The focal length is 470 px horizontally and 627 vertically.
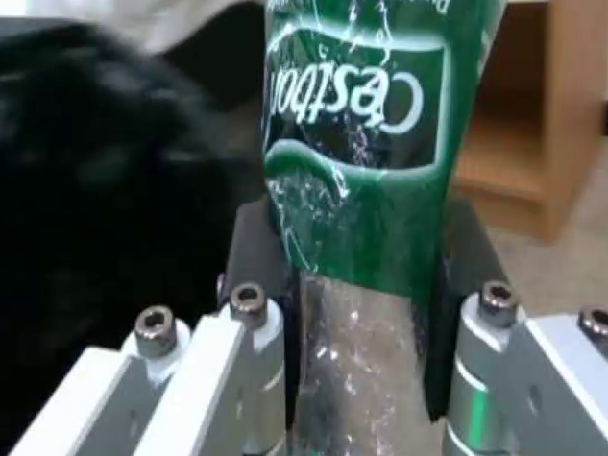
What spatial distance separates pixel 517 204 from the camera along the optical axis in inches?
28.52

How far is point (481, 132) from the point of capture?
856 mm

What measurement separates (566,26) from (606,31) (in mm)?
241

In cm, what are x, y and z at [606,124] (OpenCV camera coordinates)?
(57.5, -14.8, 88.3)

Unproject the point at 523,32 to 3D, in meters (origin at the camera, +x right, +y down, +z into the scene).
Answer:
(0.428, -0.287, 0.901)

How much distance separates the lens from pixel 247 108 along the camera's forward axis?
91.4 centimetres

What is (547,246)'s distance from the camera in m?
0.709

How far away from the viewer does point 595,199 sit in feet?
2.500

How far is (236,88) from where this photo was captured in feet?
2.735

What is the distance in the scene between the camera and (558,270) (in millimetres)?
669

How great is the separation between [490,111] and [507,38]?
0.124 m

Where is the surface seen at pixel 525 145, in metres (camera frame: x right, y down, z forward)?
(0.372, -0.104, 0.781)

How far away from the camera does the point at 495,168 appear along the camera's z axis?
2.479ft

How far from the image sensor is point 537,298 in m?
0.639
